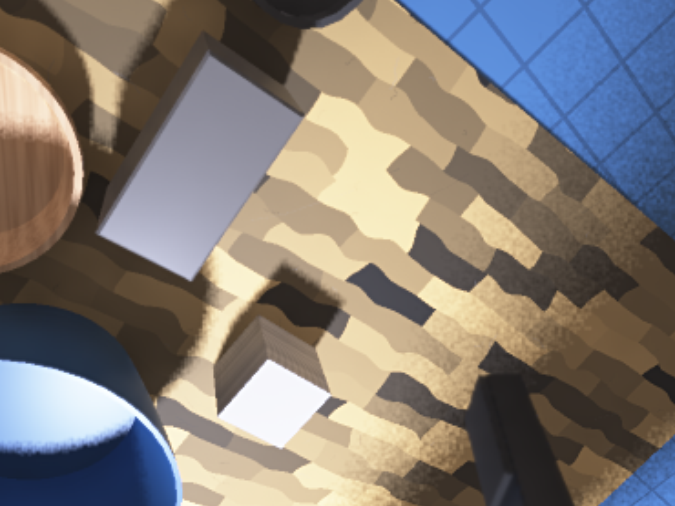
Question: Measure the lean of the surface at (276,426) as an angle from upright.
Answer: Roughly 90 deg.

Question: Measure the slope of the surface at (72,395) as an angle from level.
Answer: Roughly 0 deg.

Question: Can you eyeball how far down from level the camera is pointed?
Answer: Roughly 60 deg.

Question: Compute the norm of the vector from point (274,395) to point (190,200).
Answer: Roughly 105 millimetres.

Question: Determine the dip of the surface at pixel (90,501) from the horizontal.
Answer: Roughly 72 deg.

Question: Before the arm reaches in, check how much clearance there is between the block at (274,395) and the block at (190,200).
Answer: Roughly 55 millimetres.

